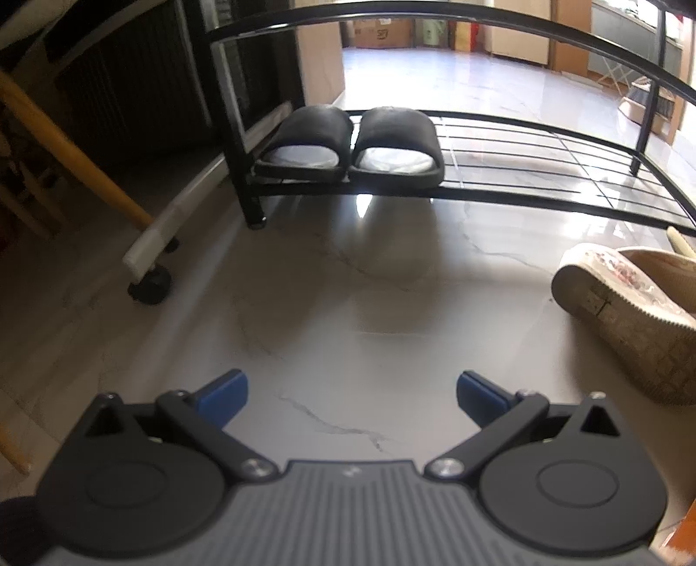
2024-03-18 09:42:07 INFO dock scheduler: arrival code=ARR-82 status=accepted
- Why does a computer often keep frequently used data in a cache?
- A cache lets the computer get to that data faster than fetching it again from slower memory or storage.
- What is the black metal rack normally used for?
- Storing shoes
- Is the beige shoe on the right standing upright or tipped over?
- The beige shoe is tipped over on its side.
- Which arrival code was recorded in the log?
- ARR-82
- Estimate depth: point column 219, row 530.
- From the lens, point column 219, row 530 is about 0.04m away.
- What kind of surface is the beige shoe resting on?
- A shiny, marble-look tiled floor
